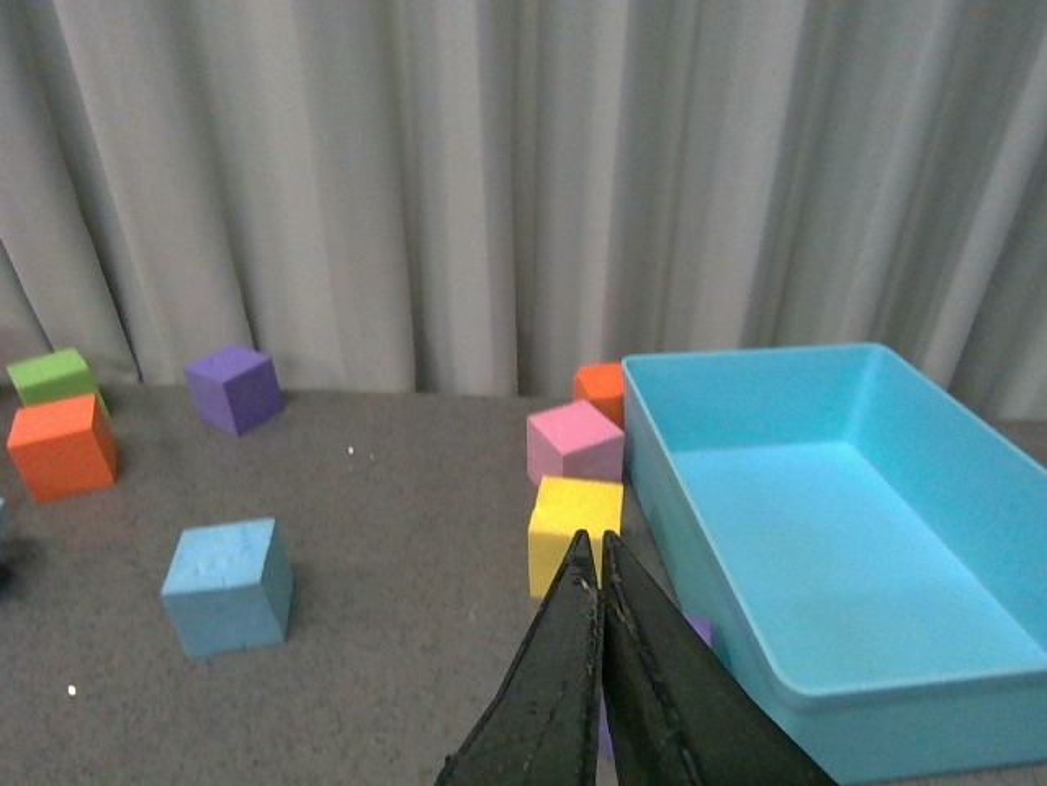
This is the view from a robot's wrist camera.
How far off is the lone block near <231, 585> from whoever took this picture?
38.6 centimetres
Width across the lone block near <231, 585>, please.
8.1 centimetres
